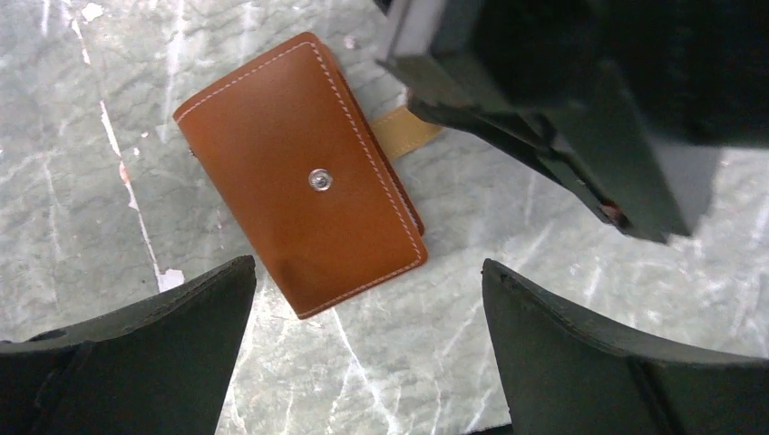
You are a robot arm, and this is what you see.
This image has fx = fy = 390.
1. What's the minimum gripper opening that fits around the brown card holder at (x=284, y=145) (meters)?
0.068 meters
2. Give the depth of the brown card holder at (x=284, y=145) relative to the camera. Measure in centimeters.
15.6 centimeters
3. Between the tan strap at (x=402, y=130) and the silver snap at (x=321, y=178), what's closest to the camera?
the silver snap
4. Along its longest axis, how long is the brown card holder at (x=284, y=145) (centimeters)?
10.3 centimeters
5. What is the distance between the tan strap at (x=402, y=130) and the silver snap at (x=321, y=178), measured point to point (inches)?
2.1 inches
